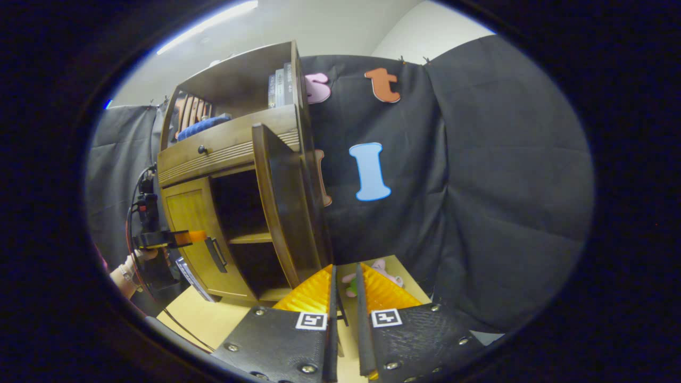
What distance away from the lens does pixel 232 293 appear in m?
0.415

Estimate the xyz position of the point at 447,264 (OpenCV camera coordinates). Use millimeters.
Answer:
(648, 478, 825)

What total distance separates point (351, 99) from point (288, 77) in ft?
1.240

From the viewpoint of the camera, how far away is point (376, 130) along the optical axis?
74.1 cm

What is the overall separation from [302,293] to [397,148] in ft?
2.592

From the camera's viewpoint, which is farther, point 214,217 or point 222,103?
point 222,103

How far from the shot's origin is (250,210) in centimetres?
69.5

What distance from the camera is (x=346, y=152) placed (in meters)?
0.759

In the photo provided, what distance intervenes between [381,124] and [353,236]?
63.6cm

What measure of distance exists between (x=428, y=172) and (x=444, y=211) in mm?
262

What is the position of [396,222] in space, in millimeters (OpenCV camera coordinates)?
(275, 154, 815)

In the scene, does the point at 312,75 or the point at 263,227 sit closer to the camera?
the point at 263,227

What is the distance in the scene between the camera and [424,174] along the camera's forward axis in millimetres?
773

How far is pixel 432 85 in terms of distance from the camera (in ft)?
2.083

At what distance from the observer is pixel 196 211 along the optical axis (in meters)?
0.361

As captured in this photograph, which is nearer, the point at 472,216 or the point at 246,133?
the point at 246,133

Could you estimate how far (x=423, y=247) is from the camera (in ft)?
2.818
